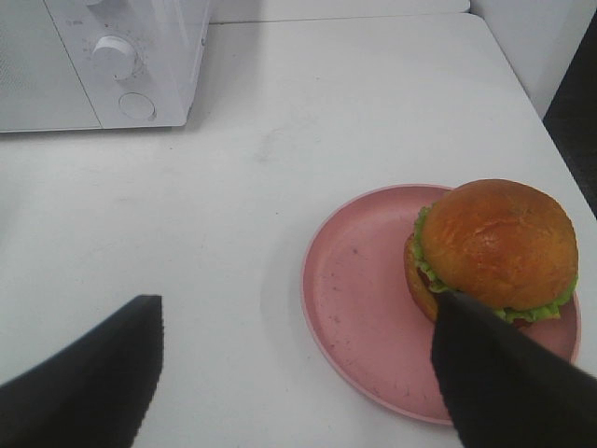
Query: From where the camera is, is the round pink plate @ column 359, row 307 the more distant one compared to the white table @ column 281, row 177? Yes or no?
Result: No.
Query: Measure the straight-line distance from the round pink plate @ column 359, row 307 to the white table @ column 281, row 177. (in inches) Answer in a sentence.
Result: The round pink plate @ column 359, row 307 and the white table @ column 281, row 177 sit about 6.6 inches from each other.
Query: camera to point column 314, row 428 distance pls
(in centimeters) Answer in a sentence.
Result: Measured from the camera, point column 314, row 428 is 32.4 centimeters away.
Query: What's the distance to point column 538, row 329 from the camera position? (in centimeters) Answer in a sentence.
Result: The estimated depth of point column 538, row 329 from the camera is 35.2 centimeters.
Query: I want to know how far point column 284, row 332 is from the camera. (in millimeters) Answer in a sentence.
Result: Along the camera's viewing axis, point column 284, row 332 is 370 millimeters out.
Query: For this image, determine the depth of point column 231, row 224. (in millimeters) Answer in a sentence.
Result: Along the camera's viewing axis, point column 231, row 224 is 444 millimeters out.
